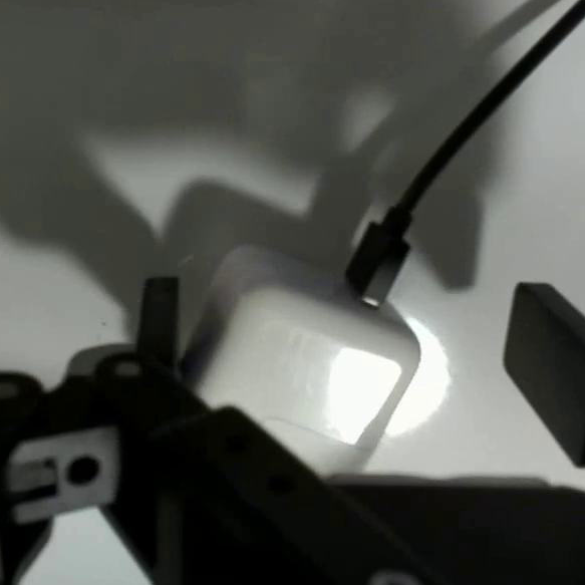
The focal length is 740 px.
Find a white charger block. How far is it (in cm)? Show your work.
Location: (300, 356)
Opposite edges: (207, 297), (393, 412)
Span in pixels = √((393 − 207)² + (412 − 297)²) = 219 px
True span ≈ 4.7 cm
Depth = focal length × true span / span in pixels = 740 × 4.7 / 219 = 15.9 cm
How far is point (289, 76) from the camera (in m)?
0.166
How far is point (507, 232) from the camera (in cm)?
18.2
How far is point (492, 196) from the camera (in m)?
0.179
